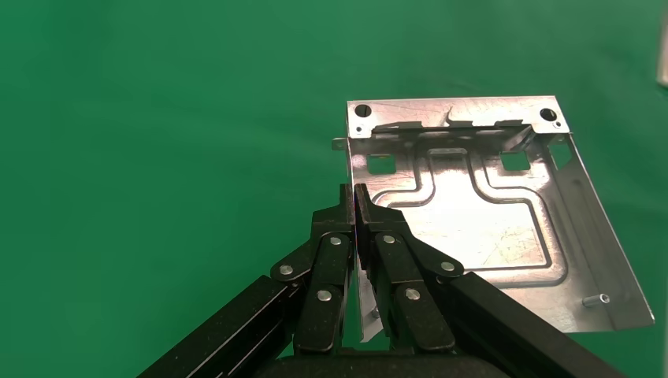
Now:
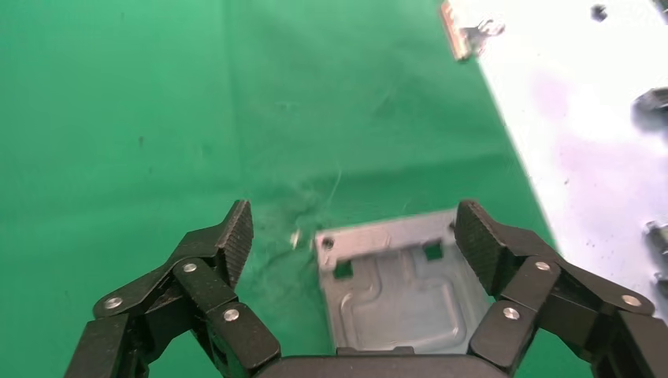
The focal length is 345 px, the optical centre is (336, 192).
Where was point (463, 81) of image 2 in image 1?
[621, 99]
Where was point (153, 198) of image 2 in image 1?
[283, 136]
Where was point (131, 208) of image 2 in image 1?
[263, 139]
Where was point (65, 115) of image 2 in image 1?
[221, 32]
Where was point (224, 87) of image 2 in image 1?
[370, 40]
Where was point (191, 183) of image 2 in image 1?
[318, 131]
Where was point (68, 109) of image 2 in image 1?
[225, 26]
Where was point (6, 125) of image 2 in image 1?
[172, 30]
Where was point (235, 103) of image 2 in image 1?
[377, 60]
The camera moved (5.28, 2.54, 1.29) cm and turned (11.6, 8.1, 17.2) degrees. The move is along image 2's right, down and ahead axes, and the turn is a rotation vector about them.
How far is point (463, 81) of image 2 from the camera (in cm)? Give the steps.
In image 1: (621, 99)
Lens distortion: small
With the camera's turn undone = (621, 99) rotated by (-11.6, -8.1, -17.2) degrees = (512, 113)
Shift in x = 512 − 463 = 49 px
Pixels from centre = 512 − 336 = 176 px
Depth = (focal length × move right − pixels from centre × move ahead) / shift = (345 × 5.28 − 176 × 1.29) / 49 = (1821.6 − 227.04) / 49 = 1594.56 / 49 = 32.5 cm
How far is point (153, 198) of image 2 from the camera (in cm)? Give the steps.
In image 1: (283, 136)
Lens distortion: small
With the camera's turn undone = (283, 136) rotated by (-11.6, -8.1, -17.2) degrees = (229, 231)
Shift in x = 229 − 153 = 76 px
Pixels from centre = 229 − 336 = -107 px
Depth = (focal length × move right − pixels from centre × move ahead) / shift = (345 × 5.28 − (-107) × 1.29) / 76 = (1821.6 − (-138.03)) / 76 = 1959.63 / 76 = 25.8 cm
